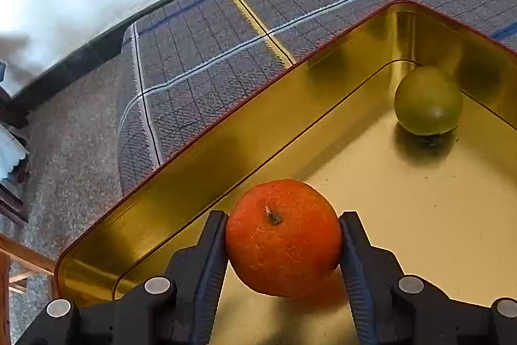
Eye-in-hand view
Along the camera's depth axis, the green fruit at pixel (426, 96) relative to the orange fruit at pixel (283, 228) is farther.
The side of the image the orange fruit at pixel (283, 228) must move toward to reach the green fruit at pixel (426, 96) is the right.
Looking at the image, the orange fruit at pixel (283, 228) is positioned relative to the green fruit at pixel (426, 96) in this vertical direction: down.
